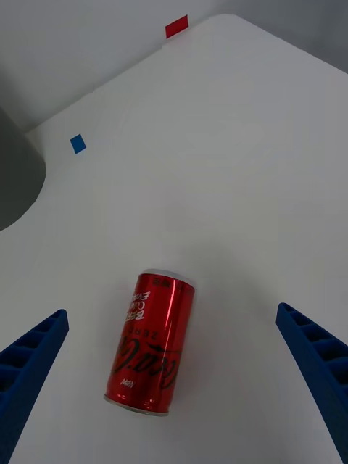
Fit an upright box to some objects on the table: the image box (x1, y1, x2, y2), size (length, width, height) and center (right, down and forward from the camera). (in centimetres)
- red soda can: [104, 270, 194, 415], [11.7, 4.9, 5.1], [-1.3, 8.3, 24.1] cm

